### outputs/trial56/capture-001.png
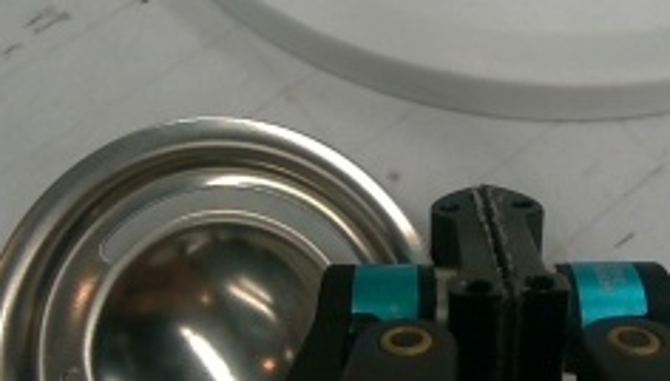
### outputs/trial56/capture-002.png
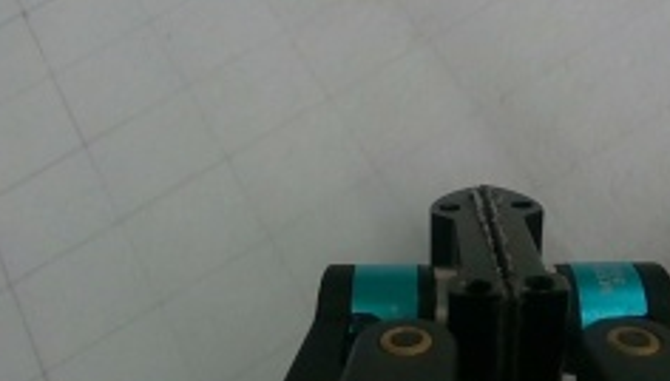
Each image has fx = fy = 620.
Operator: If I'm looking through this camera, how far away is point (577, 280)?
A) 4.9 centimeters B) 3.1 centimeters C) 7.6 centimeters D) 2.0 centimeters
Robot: C
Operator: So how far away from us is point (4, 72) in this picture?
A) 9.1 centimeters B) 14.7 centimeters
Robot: B
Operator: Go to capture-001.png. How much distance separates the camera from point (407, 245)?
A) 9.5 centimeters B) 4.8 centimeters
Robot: A
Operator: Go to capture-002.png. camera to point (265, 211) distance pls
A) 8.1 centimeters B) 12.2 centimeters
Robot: B
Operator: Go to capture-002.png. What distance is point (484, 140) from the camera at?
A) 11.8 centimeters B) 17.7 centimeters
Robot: A
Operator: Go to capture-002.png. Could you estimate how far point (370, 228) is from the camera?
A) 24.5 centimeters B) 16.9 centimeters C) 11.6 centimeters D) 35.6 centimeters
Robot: C
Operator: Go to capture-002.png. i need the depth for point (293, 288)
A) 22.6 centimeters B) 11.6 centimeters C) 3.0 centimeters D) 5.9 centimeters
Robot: B
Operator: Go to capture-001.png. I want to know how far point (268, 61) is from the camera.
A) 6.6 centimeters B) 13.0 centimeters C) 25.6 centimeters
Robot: B
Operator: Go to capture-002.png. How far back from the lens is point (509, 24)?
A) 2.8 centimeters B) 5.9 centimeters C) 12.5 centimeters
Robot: C
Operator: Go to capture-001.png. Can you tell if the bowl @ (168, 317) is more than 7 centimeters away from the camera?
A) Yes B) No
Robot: A
